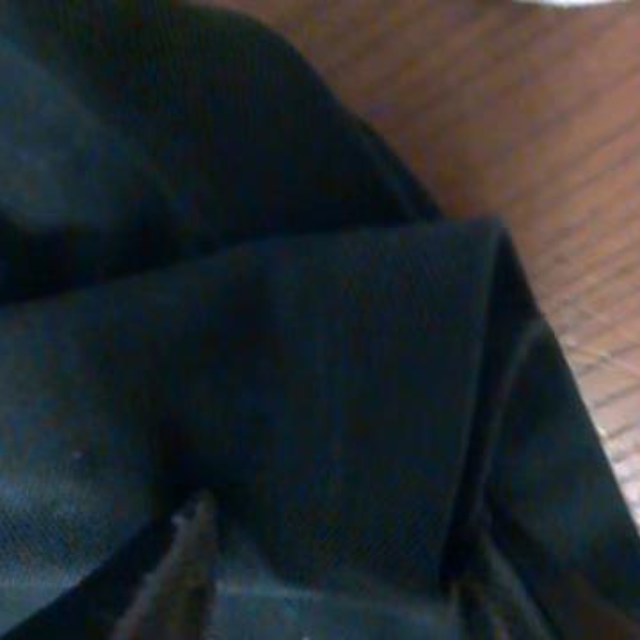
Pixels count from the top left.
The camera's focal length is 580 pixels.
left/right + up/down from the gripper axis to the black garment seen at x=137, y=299 left 1.2 in, up 1.4 in
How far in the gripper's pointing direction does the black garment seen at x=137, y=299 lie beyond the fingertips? 0.5 in
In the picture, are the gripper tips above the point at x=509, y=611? yes
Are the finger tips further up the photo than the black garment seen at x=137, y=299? no
